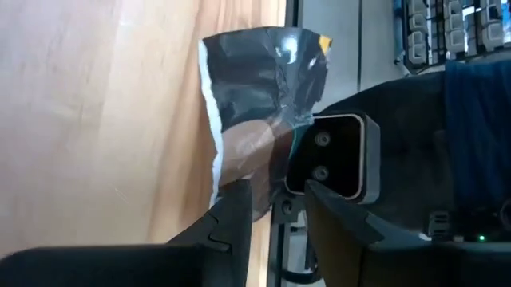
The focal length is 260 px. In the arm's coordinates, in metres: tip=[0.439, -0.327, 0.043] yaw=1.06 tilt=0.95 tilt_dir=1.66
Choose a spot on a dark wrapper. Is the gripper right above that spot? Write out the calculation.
Dark wrapper: at (259, 119)
Spot straight below the gripper: (217, 188)
Error right in the picture ≈ 0.003 m
Error up in the picture ≈ 0.034 m
Picture right, in the arm's axes = (cos(yaw), sin(yaw)) = (cos(1.06), sin(1.06)) = (0.489, 0.872)
Picture up, in the arm's axes = (-sin(yaw), cos(yaw)) = (-0.872, 0.489)
Move = error right · picture right + error up · picture up = 0.003 · (0.489, 0.872) + 0.034 · (-0.872, 0.489) = (-0.028, 0.019) m
New position = tip + move = (0.439, -0.327) + (-0.028, 0.019) = (0.411, -0.308) m
Distance to move = √((-0.028)² + 0.019²) = 0.034 m
Lined up (within 0.02 m)? 0.034 ≥ 0.02, so no
